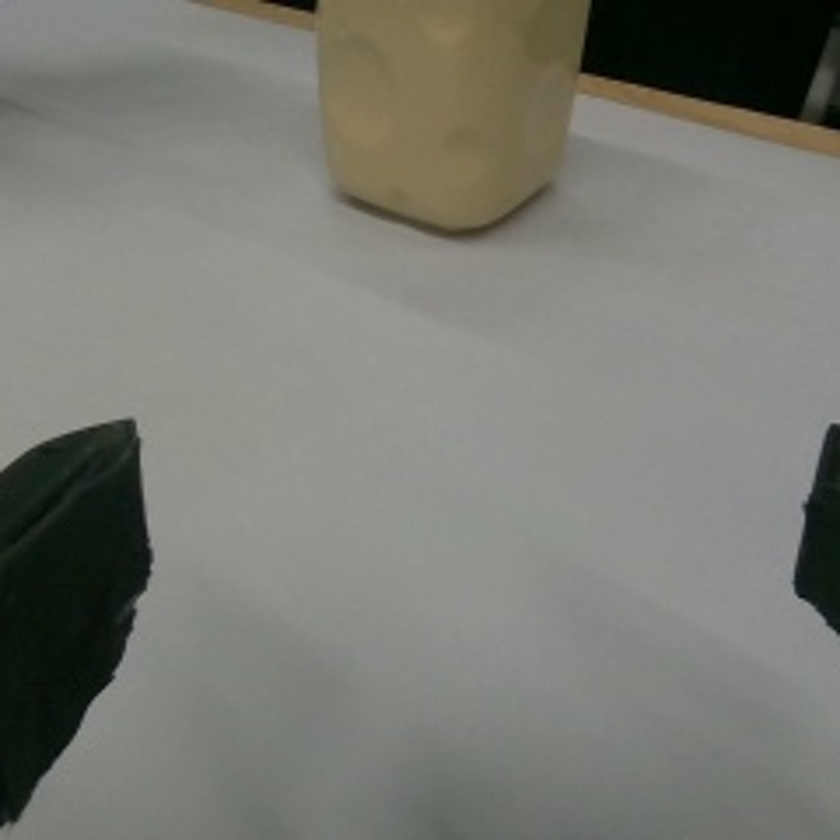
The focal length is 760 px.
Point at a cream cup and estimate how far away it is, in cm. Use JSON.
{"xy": [449, 96], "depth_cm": 25.7}
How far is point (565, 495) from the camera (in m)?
0.20
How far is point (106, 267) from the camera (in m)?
0.28
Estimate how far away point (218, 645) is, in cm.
16.4
